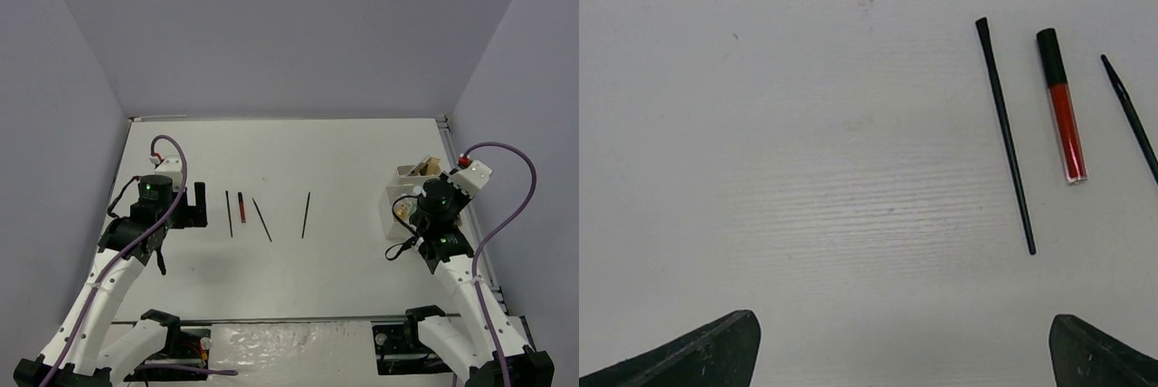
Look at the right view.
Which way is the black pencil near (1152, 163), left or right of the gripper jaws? Right.
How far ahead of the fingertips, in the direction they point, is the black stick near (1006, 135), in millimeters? 198 mm.
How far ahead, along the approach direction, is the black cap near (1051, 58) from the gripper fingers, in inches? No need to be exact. 9 in.
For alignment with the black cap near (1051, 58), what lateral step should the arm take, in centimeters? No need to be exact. 9 cm right.
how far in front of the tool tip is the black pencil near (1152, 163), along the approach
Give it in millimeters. 186 mm.
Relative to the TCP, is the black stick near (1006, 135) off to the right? Yes.
